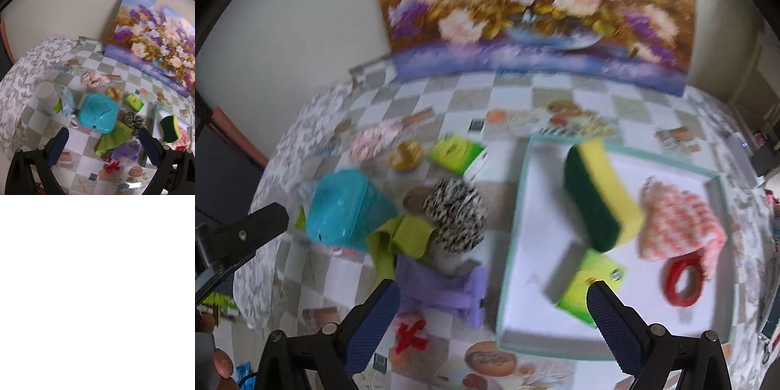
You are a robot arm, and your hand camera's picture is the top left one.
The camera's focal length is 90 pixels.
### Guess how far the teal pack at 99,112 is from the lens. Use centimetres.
19.4

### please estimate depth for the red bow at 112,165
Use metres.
0.197

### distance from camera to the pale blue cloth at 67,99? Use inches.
9.6

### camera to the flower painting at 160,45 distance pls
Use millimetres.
301

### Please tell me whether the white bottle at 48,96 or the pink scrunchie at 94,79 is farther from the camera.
pink scrunchie

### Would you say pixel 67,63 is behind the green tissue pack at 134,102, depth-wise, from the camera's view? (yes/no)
yes

